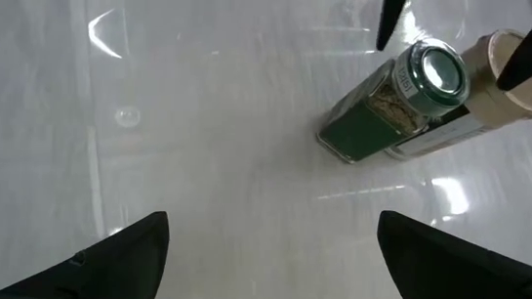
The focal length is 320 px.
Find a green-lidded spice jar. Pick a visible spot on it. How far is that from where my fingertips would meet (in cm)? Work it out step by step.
Where the fingertips would meet: pixel (281, 229), depth: about 10.9 cm
Green-lidded spice jar: pixel (416, 88), depth: about 17.4 cm
Ahead = object depth - fingertip depth = 17.4 - 10.9 = 6.5 cm
Right of the fingertips: about 8.1 cm
Down from the fingertips: about -6.6 cm
Total distance = sqrt(ahead^2 + right^2 + down^2) = sqrt(6.5^2 + 8.1^2 + (-6.6)^2) = 12.3 cm
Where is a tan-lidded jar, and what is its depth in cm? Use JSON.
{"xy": [494, 107], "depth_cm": 19.3}
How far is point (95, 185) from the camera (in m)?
0.216
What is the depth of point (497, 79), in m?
0.182
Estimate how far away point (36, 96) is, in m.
0.218
